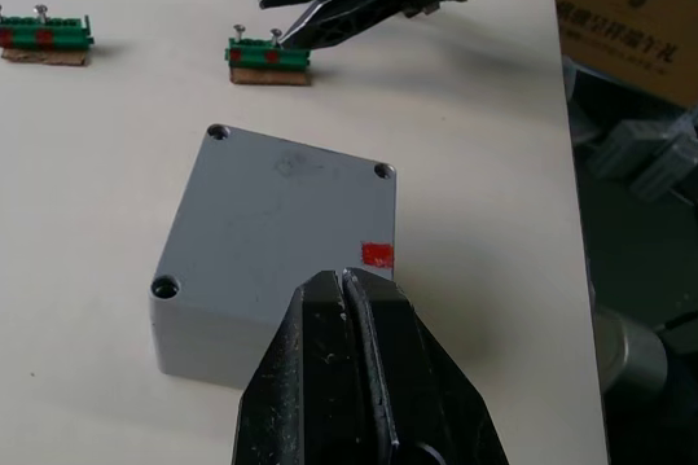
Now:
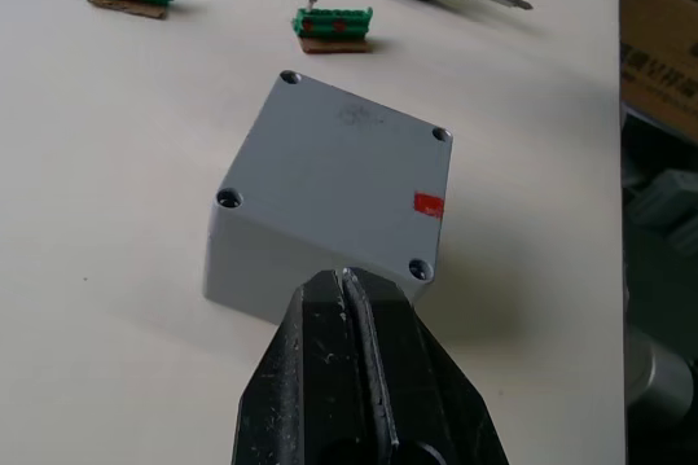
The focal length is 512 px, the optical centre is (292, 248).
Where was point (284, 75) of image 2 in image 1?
[211, 130]
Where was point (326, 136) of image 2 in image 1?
[263, 194]
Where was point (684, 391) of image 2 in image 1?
[659, 363]
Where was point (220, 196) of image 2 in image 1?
[155, 284]
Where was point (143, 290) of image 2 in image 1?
[94, 379]
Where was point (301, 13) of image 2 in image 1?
[229, 42]
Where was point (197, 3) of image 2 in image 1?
[120, 41]
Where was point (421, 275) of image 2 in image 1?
hidden
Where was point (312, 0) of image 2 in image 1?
[240, 30]
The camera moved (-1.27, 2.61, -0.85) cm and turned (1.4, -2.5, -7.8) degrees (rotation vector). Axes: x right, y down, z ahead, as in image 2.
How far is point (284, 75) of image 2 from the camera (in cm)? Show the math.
Same point in image 1: (211, 130)
Lens distortion: small
With the camera's turn undone = (211, 130) rotated by (-1.4, 2.5, 7.8) degrees = (250, 135)
Parallax in y = 135 − 75 = 60 px
Pixels from centre = 135 − 248 = -113 px
Depth = (focal length × move down − pixels from centre × move ahead) / parallax = (512 × 2.61 − (-113) × (-0.85)) / 60 = (1336.32 − 96.05) / 60 = 1240.27 / 60 = 20.7 cm
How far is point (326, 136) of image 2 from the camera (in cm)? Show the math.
Same point in image 1: (263, 194)
Lens distortion: small
With the camera's turn undone = (263, 194) rotated by (-1.4, 2.5, 7.8) degrees = (292, 205)
Parallax in y = 205 − 136 = 69 px
Pixels from centre = 205 − 248 = -43 px
Depth = (focal length × move down − pixels from centre × move ahead) / parallax = (512 × 2.61 − (-43) × (-0.85)) / 69 = (1336.32 − 36.55) / 69 = 1299.77 / 69 = 18.8 cm
